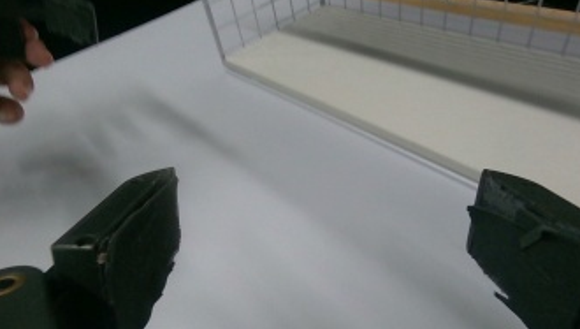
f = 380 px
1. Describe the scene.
Two dark gripper jaws reach over a smooth white surface. A wire-sided rack with a pale, flat base sits at the upper right, and part of a person's hand shows at the upper left. Soft shadows fall across the surface.
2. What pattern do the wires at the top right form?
An open grid
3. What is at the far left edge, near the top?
It is part of a person's hand, with the fingers showing.
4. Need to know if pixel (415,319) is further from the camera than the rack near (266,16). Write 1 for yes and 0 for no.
0
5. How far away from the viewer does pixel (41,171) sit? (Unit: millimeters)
327
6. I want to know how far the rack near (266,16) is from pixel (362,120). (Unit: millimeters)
276
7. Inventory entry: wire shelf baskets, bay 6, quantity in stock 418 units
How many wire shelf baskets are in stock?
There are 418 units in stock.
